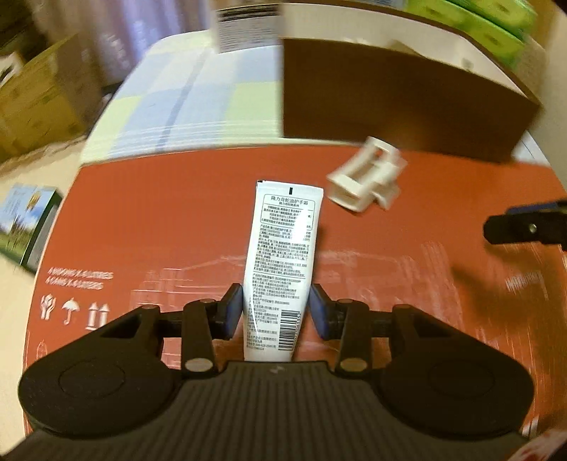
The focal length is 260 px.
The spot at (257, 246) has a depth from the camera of 16.3 cm.
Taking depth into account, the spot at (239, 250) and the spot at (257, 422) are 17.9 cm apart.
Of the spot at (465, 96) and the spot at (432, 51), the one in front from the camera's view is the spot at (465, 96).
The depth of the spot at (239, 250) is 21.8 cm.
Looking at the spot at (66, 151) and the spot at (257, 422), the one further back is the spot at (66, 151).
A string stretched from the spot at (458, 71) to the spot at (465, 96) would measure 3.5 cm.
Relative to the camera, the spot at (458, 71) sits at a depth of 17.8 cm.
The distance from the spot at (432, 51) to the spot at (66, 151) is 112.7 cm.
